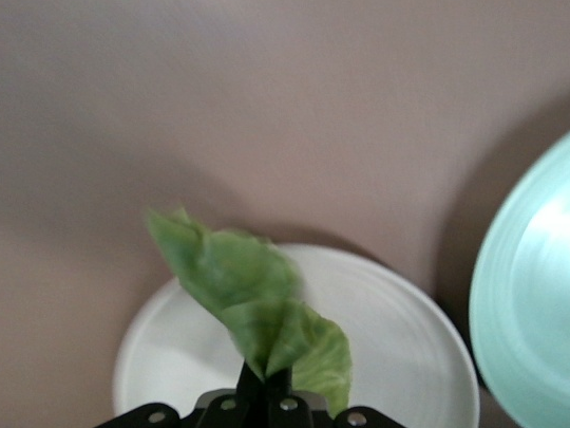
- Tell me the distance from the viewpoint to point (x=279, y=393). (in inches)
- It's 4.9 inches away.
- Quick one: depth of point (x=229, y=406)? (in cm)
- Around 11.7 centimetres.
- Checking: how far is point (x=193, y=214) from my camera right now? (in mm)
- It's about 224 millimetres away.
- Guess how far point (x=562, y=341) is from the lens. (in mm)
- About 211 millimetres from the camera.
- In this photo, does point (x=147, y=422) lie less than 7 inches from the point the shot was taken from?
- yes
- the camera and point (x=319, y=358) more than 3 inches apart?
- yes
